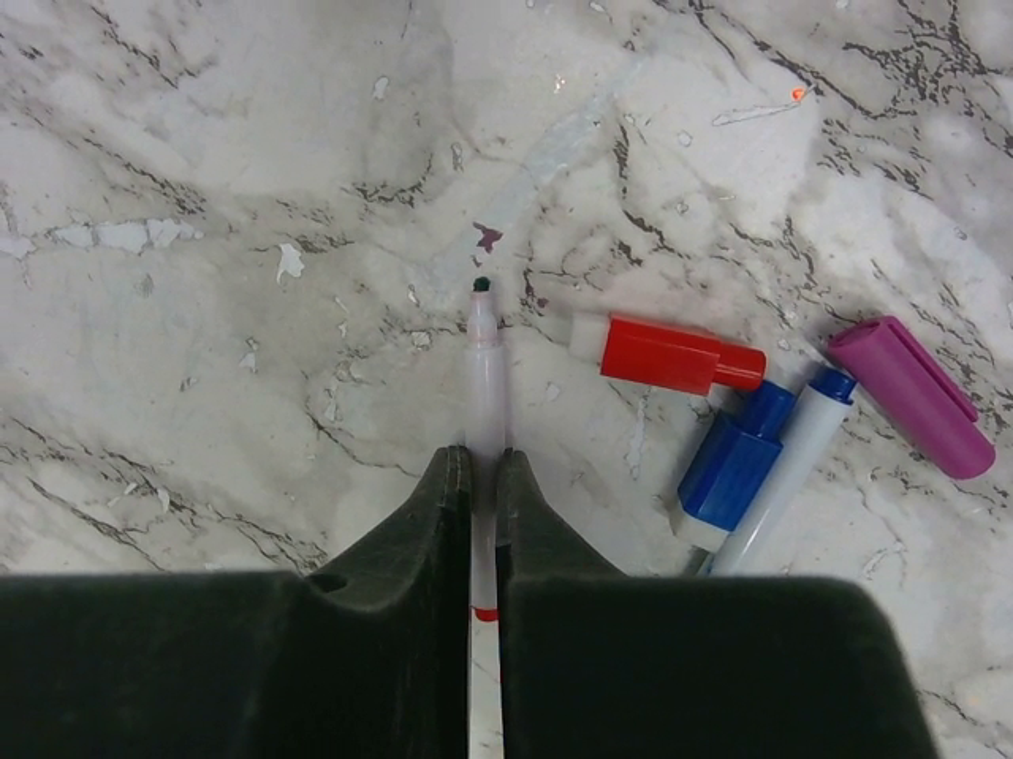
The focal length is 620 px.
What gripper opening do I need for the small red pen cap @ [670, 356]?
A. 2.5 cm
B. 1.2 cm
B.
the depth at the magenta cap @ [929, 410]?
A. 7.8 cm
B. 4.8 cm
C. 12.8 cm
C.
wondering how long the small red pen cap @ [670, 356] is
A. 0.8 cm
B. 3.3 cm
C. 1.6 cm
B.
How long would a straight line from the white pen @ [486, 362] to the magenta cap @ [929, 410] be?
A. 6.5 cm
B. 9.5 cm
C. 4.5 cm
B.
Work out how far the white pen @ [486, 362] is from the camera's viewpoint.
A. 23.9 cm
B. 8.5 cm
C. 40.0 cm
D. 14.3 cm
D.
